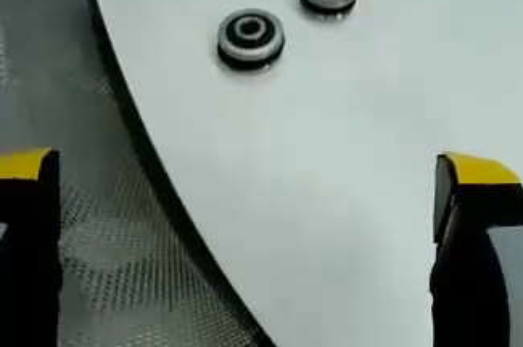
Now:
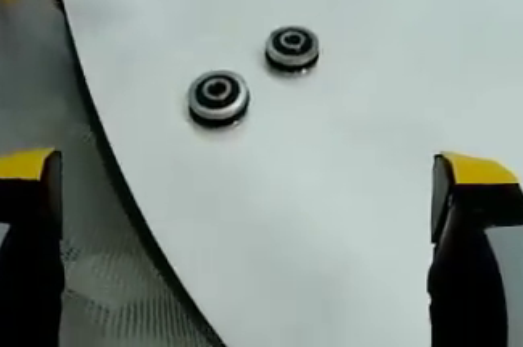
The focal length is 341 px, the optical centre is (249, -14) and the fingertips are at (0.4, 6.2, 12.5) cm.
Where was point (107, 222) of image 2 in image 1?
[120, 178]
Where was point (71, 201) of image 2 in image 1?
[82, 155]
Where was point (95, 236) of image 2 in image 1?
[107, 194]
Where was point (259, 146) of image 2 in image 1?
[291, 95]
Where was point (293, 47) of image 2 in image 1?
out of view
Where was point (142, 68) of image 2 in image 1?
[165, 9]
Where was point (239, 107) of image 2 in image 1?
[273, 49]
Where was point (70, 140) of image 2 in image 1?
[82, 95]
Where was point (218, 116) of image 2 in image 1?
[249, 57]
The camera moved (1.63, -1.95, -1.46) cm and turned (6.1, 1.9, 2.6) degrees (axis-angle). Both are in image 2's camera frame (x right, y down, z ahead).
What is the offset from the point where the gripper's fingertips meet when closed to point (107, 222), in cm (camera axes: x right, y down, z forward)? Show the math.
In image 1: (120, 178)
Lens distortion: too large to triangulate
Depth by eye ≈ 15.5 cm
Right of the camera ≈ -8.5 cm
Down from the camera ≈ 14.2 cm
From the fingertips = (right, down, depth) - fingertips = (-8.5, 14.2, 15.5) - (0.4, 6.2, 12.5) = (-8.9, 8.0, 3.0) cm
Between the fingers? no
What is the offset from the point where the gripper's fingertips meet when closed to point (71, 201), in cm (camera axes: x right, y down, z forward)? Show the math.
In image 1: (82, 155)
Lens distortion: too large to triangulate
Depth by eye ≈ 15.9 cm
Right of the camera ≈ -11.0 cm
Down from the camera ≈ 13.4 cm
From the fingertips = (right, down, depth) - fingertips = (-11.0, 13.4, 15.9) - (0.4, 6.2, 12.5) = (-11.4, 7.2, 3.4) cm
Between the fingers? no
